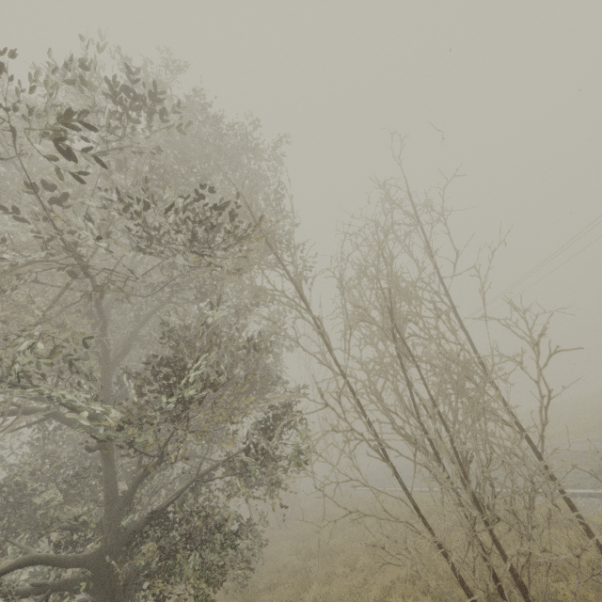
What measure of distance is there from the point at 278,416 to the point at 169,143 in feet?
30.7

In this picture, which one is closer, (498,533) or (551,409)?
(498,533)

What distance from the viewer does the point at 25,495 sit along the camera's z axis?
8.84 m

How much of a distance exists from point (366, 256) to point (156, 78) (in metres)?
8.47

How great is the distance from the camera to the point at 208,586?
272 inches

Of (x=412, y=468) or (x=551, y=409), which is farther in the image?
(x=551, y=409)

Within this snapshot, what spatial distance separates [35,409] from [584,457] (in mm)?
19446

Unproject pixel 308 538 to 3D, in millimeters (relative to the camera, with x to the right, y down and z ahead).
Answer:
(369, 12422, 15742)

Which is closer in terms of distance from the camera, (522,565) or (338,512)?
(522,565)

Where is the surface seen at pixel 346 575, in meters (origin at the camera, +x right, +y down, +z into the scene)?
(1.56, 9.37, 10.29)

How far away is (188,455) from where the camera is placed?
1130 cm

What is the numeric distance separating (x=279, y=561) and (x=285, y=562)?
0.62 metres

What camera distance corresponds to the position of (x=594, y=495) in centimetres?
934

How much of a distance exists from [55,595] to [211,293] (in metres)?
8.73

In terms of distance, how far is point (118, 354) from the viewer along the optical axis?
30.5 ft

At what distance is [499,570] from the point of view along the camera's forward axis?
17.0 ft

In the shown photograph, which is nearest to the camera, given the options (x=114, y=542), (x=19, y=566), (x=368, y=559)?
(x=19, y=566)

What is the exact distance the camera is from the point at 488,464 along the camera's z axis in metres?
5.94

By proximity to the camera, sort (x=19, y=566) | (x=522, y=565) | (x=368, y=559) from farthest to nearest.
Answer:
(x=368, y=559)
(x=19, y=566)
(x=522, y=565)

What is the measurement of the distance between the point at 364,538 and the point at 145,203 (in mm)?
15427

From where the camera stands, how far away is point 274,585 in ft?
36.8

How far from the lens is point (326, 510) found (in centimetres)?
2192
